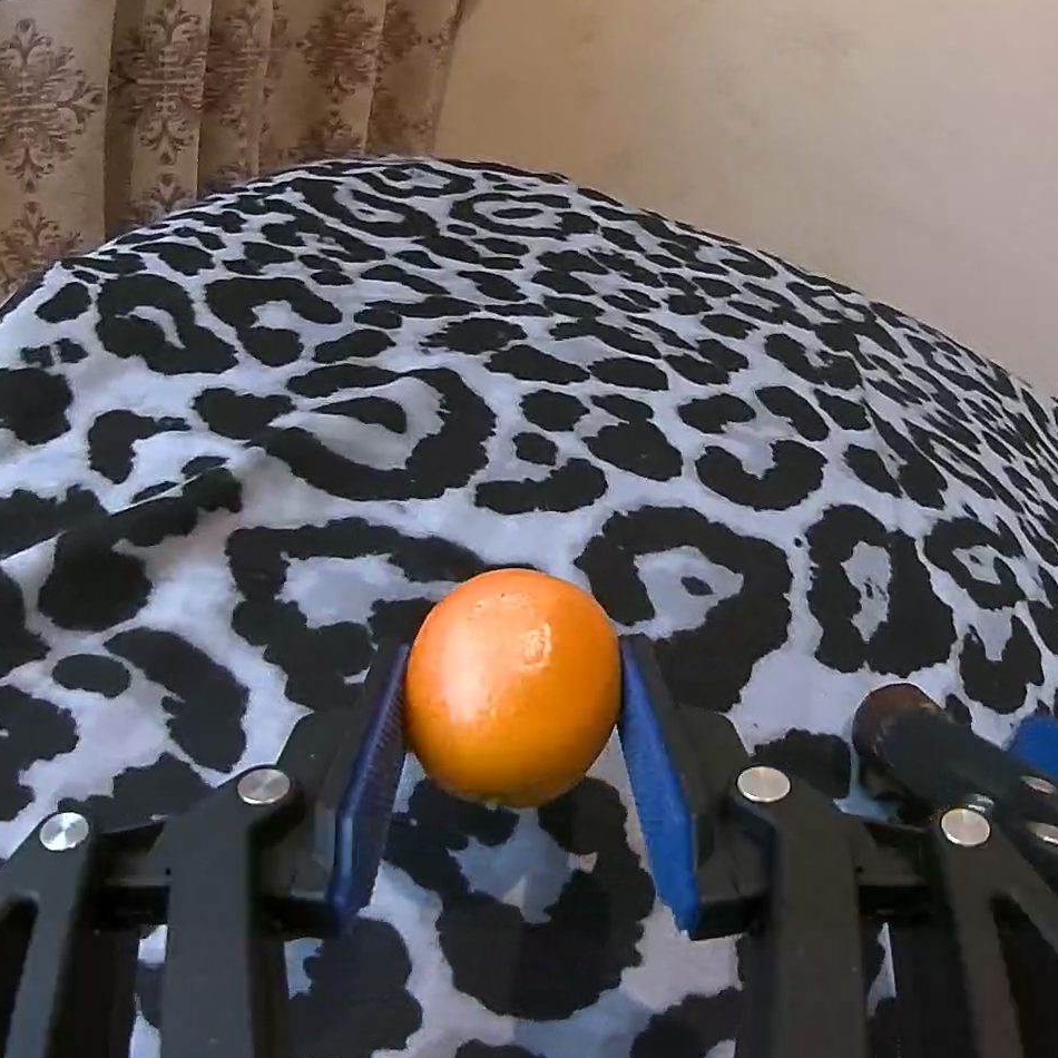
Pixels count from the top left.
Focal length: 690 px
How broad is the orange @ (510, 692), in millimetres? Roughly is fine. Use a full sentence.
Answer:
A grasp on the orange @ (510, 692) requires a jaw opening of about 35 mm.
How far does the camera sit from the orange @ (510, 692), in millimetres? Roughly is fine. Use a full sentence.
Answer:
The distance between the lens and the orange @ (510, 692) is 100 mm.
